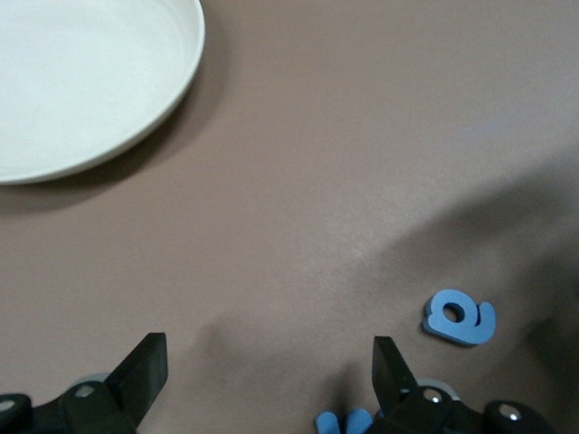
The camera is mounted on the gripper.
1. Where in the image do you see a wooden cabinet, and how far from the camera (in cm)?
This image doesn't seem to have a wooden cabinet in it.
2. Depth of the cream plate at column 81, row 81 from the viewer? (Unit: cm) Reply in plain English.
Measured from the camera, the cream plate at column 81, row 81 is 22.4 centimeters away.
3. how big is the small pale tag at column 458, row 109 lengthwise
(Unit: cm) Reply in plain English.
I can't answer that: there isn't a small pale tag in the photo.
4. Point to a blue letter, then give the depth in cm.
column 460, row 316, 17.9 centimeters
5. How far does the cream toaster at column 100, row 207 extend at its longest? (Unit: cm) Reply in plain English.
I don't see any cream toaster in this image.
